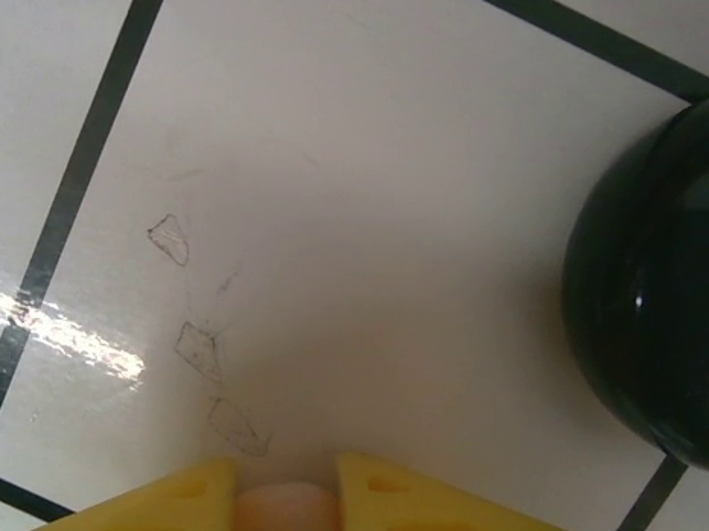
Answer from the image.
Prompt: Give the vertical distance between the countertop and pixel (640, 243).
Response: Roughly 1.7 cm

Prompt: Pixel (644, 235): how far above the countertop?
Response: Roughly 1.7 cm

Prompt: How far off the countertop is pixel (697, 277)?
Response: Roughly 1.9 cm

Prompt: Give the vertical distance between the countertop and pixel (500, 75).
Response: Roughly 0.0 cm

